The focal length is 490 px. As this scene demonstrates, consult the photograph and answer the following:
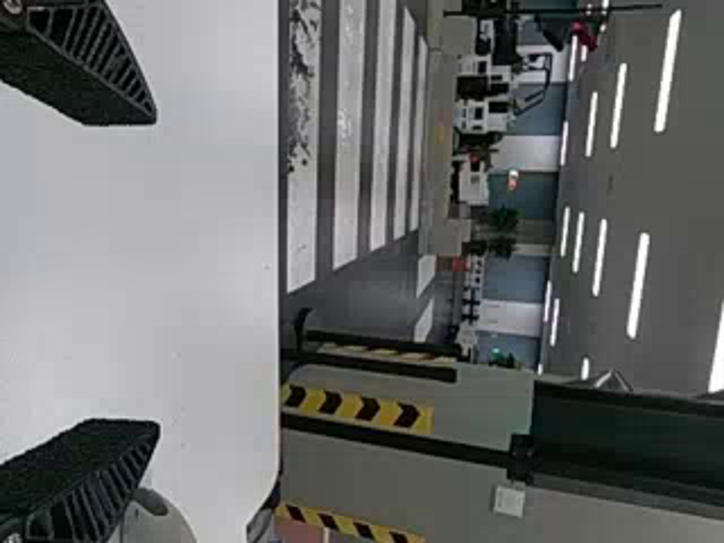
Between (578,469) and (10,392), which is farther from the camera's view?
(578,469)

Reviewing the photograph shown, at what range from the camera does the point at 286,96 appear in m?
2.322

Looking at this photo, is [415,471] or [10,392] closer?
[10,392]

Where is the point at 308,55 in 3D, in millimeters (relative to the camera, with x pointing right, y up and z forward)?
(-281, 1124, 2531)

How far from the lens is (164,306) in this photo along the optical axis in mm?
424

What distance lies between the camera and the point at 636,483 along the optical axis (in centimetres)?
133.4

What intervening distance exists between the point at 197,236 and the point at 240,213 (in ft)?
0.265

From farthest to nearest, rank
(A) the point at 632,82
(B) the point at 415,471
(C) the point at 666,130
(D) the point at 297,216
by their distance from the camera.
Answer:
(A) the point at 632,82 > (C) the point at 666,130 > (D) the point at 297,216 > (B) the point at 415,471

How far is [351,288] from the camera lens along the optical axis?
3720mm

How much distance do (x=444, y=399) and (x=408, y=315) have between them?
3818 mm

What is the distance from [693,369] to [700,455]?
3353 millimetres

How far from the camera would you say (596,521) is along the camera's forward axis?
214.6 centimetres

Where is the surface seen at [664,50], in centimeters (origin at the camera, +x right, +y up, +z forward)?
(346.6, 254.4, 574.6)

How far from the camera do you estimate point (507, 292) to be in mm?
11811

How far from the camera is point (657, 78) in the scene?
5.913 metres

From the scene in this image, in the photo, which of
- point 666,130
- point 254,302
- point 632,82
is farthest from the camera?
point 632,82

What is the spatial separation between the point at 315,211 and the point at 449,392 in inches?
48.87

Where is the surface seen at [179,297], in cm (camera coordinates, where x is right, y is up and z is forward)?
(-16.8, -2.4, 44.4)

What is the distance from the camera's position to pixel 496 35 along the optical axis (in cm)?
879.6

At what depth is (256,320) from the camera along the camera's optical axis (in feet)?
1.965

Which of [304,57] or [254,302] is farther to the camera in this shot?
[304,57]

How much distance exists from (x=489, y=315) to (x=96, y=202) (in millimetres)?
12108

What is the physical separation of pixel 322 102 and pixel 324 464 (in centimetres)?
196.8
